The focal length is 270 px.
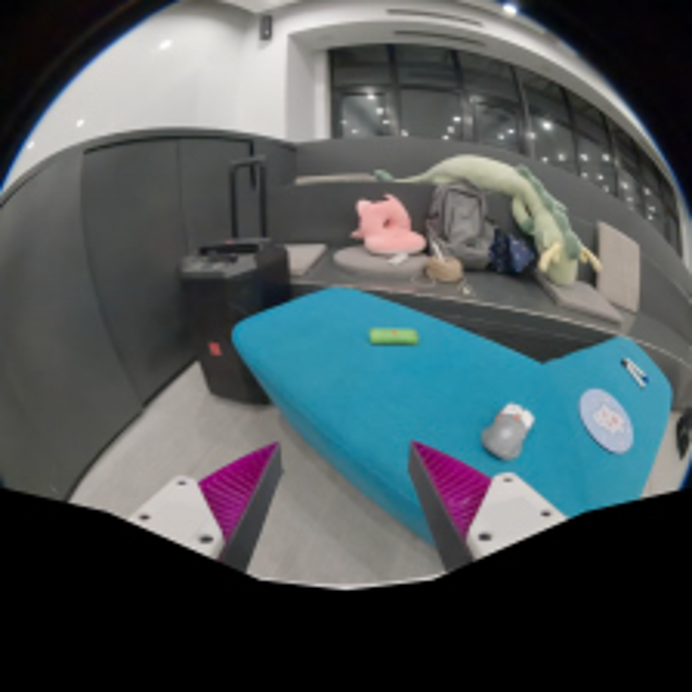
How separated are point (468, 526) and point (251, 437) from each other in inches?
37.28

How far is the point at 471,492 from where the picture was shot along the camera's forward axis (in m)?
0.093

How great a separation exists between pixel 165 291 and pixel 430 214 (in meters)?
1.248

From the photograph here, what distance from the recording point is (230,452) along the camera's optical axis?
0.826m

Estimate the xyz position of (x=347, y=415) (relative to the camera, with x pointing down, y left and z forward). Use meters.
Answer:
(0.117, -0.002, 0.441)

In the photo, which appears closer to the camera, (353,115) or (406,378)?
(406,378)

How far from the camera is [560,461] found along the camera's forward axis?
0.991ft

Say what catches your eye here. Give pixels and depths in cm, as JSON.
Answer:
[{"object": "green plush toy", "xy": [526, 205], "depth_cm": 97.8}, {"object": "grey computer mouse", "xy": [508, 430], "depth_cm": 34.3}, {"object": "pink plush toy", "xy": [387, 227], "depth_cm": 126.2}, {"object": "grey floor", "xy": [186, 434], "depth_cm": 86.9}, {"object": "black suitcase", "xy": [230, 298], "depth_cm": 73.0}, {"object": "counter", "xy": [464, 279], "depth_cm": 105.8}]

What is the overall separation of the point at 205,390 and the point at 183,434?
258 mm

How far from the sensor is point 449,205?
1.054 metres

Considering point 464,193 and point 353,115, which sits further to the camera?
point 353,115

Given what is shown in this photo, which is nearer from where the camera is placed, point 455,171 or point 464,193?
point 464,193

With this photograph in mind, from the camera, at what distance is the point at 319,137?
2.087 meters

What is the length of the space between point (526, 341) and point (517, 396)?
51.9cm

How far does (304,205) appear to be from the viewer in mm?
1386

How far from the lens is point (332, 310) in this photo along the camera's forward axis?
30.81 inches

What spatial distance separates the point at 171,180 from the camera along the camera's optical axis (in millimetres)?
795

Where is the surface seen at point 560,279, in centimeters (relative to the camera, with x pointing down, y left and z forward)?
(-30.1, -98.6, 91.7)
